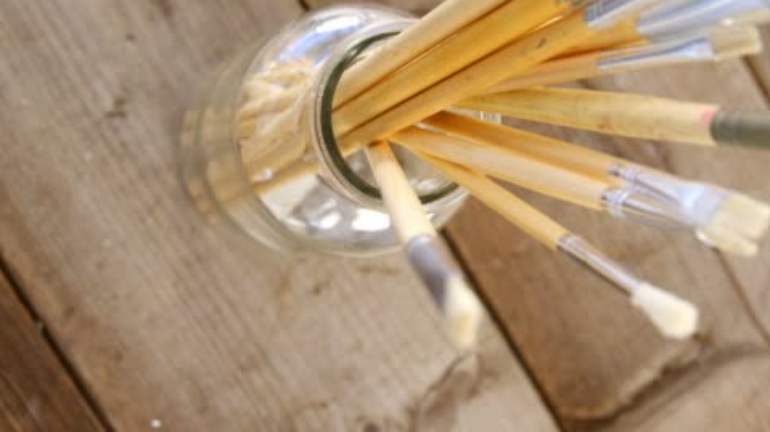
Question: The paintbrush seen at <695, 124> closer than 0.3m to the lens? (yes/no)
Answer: no

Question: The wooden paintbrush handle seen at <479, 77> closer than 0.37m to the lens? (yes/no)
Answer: no

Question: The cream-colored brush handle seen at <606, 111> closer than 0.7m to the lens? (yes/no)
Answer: yes

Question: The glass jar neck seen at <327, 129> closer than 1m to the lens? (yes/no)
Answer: yes

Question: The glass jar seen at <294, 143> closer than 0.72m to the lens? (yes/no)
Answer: yes

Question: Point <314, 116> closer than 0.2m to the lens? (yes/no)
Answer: no

